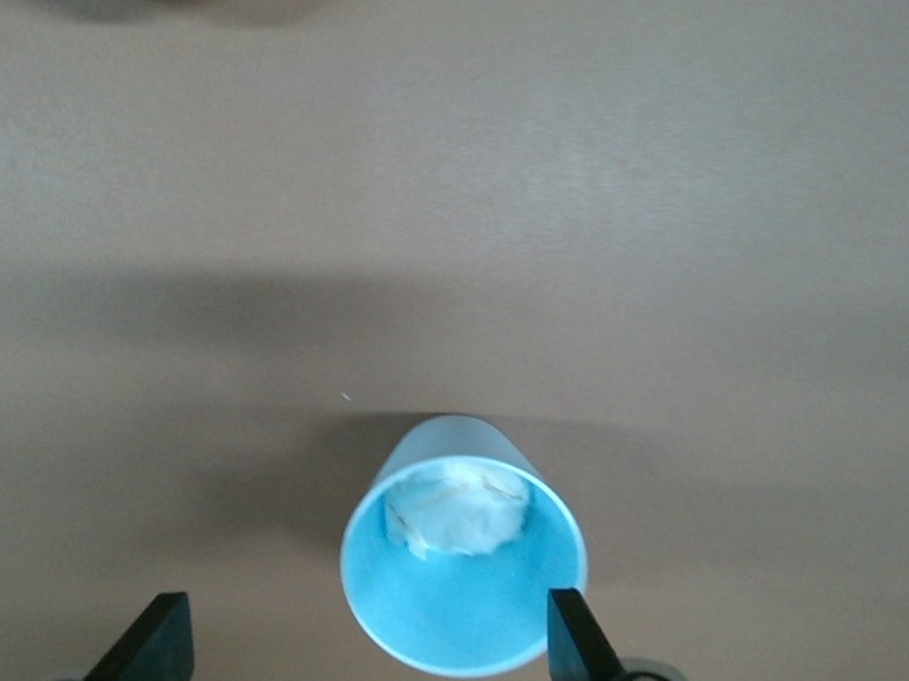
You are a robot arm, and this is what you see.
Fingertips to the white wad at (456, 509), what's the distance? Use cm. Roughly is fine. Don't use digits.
eight centimetres
